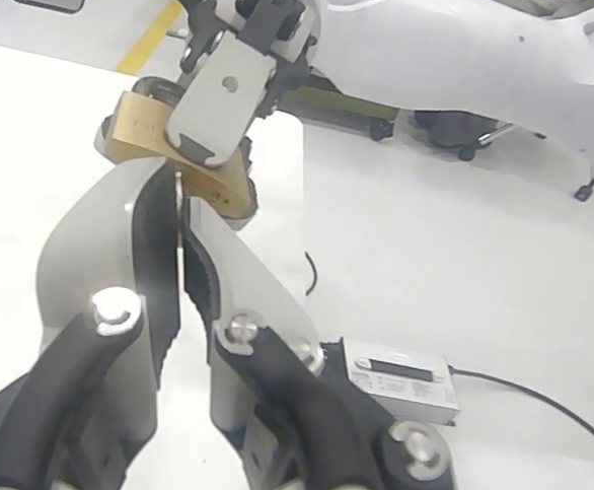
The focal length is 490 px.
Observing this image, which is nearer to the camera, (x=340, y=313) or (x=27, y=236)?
(x=27, y=236)

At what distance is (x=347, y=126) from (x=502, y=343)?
101.3cm

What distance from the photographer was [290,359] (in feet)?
0.294

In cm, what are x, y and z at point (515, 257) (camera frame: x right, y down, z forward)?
(69.5, 3.5, 172.1)

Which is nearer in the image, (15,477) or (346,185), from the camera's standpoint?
(15,477)

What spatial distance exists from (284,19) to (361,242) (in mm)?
1380

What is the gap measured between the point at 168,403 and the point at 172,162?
257 millimetres

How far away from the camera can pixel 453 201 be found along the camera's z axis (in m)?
1.861

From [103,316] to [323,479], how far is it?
46 millimetres

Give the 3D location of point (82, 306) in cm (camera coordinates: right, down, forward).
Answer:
(-4.4, 1.3, 9.5)

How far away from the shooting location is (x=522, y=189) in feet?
6.812

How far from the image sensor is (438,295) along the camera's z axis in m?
1.472

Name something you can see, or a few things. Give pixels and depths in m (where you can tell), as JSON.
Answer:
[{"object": "padlock", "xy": [135, 125], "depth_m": 0.136}, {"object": "thin metal key", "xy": [186, 234], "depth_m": 0.118}, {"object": "cable", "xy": [533, 394]}]

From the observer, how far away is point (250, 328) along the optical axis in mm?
94

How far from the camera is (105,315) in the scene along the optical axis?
0.284ft

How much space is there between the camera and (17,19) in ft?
6.515

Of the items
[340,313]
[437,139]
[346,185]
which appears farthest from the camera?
[437,139]

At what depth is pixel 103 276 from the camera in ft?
0.325
